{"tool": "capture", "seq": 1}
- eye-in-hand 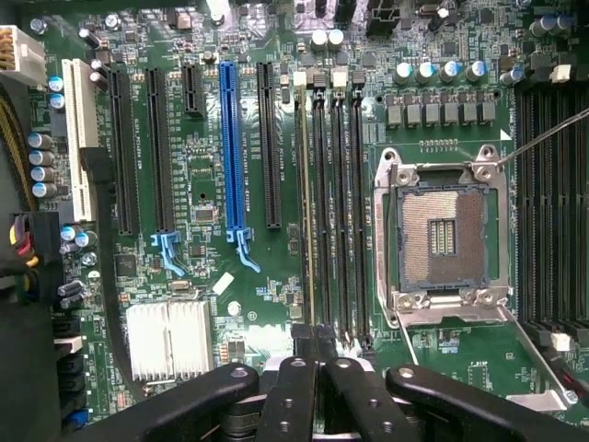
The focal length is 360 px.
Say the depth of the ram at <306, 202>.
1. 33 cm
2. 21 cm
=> 2.
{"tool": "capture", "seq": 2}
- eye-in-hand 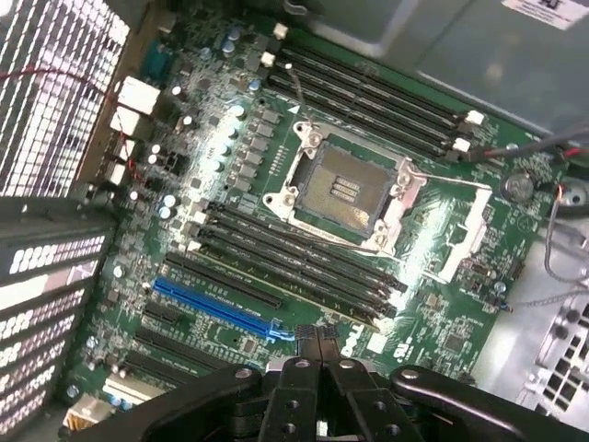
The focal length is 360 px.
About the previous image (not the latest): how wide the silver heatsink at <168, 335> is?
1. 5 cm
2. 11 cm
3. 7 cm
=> 1.
